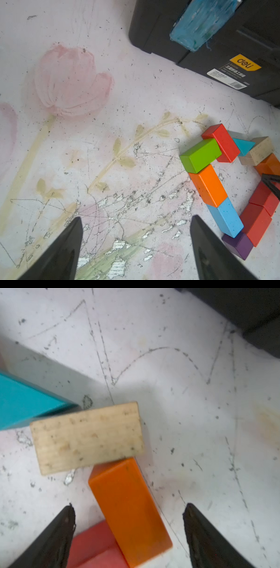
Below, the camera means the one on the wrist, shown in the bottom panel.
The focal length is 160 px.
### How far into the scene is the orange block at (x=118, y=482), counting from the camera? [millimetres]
90 mm

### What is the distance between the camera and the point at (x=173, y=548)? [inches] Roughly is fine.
5 in

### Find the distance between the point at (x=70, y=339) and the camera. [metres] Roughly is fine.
0.11 m

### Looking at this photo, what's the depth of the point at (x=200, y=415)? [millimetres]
126 mm

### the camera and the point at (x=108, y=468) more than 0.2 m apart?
nope

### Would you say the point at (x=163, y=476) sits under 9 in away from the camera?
yep

